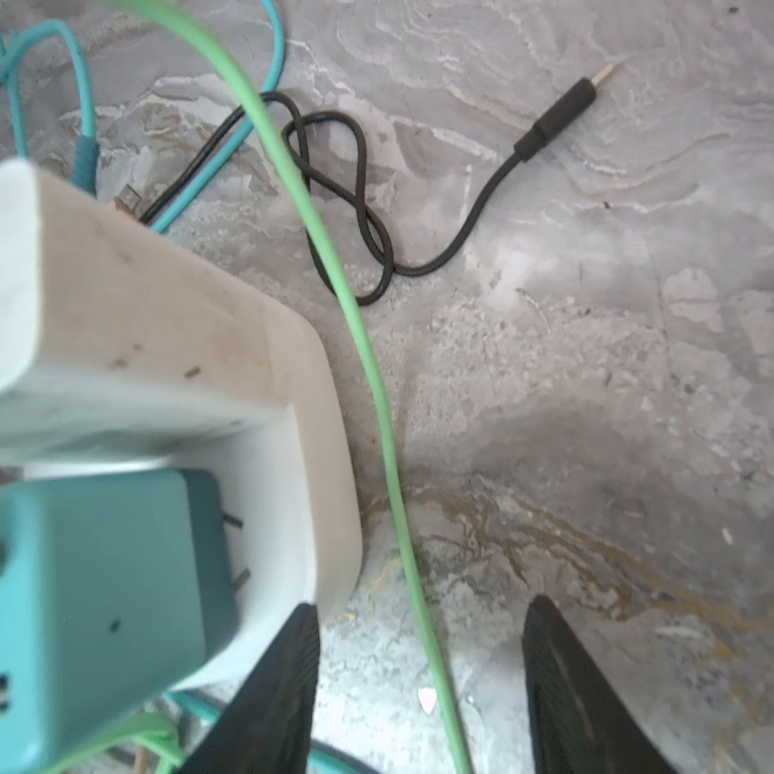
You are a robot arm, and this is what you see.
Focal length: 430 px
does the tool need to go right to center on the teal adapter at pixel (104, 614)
No.
